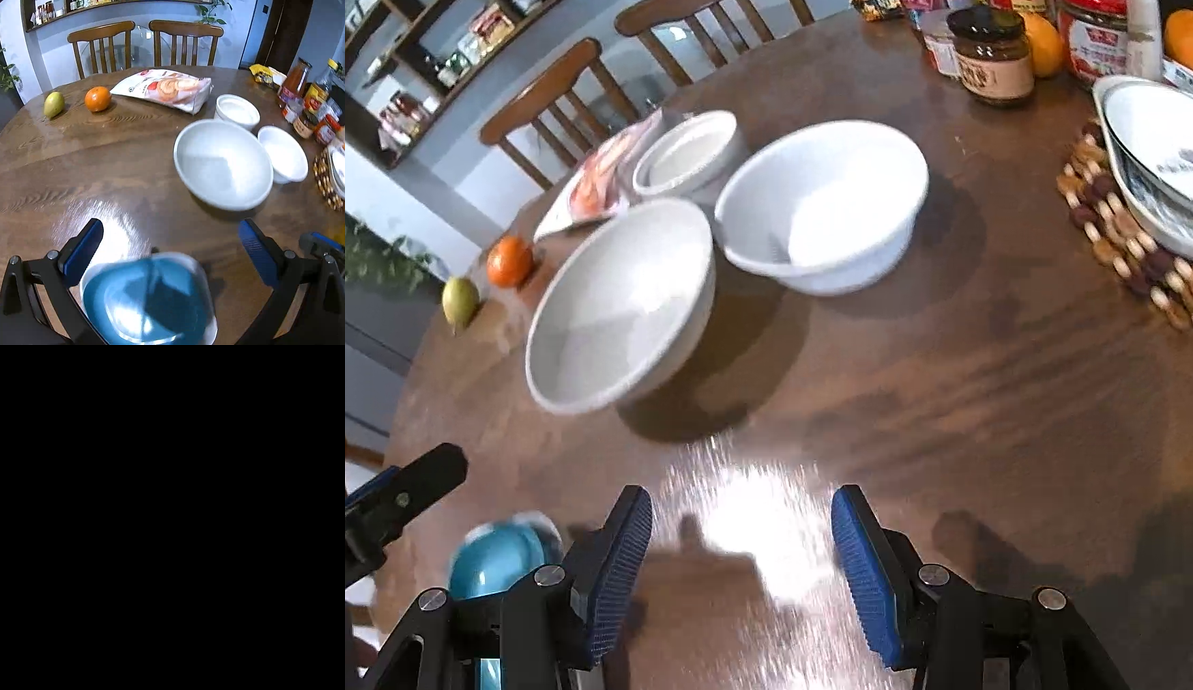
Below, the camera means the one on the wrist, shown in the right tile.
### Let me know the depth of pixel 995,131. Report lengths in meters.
0.240 meters

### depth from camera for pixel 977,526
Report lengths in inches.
5.6 inches

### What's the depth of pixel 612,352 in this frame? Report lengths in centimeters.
26.8 centimeters

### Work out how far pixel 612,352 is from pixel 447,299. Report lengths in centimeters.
37.0 centimeters

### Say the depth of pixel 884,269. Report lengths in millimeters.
208 millimeters

